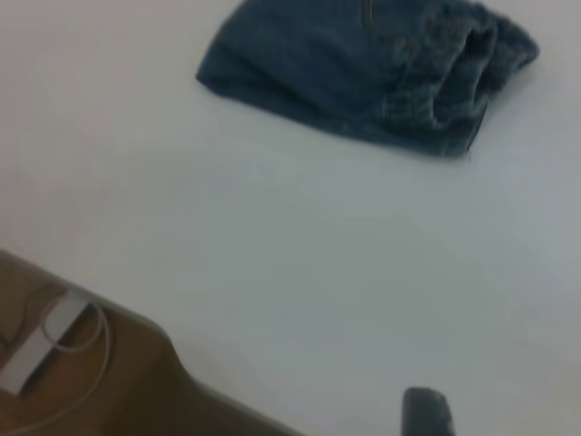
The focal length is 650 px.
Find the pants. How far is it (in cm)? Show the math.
Position in the image: (366, 71)
Opposite edges: (221, 27), (502, 87)
Size in the image = sqrt((502 - 221)^2 + (87 - 27)^2) = 287 px
Real size ≈ 26.9 cm
Distance = focal length * real size / size in the image = 650 * 26.9 / 287 = 60.9 cm
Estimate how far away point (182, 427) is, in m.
1.307
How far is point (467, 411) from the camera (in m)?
0.443
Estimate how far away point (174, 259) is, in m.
0.518
